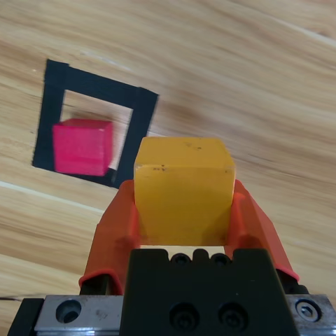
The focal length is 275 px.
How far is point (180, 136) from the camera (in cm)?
26.0
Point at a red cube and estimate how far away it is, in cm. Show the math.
Pixel: (83, 146)
Endpoints: (53, 147), (113, 147)
Size in the image = 113 - 53 = 60 px
Real size ≈ 5.3 cm
Depth = focal length * real size / size in the image = 275 * 5.3 / 60 = 24.3 cm
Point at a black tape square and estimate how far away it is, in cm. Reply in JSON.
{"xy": [55, 91], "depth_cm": 24.8}
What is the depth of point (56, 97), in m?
0.250
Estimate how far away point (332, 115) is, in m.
0.251
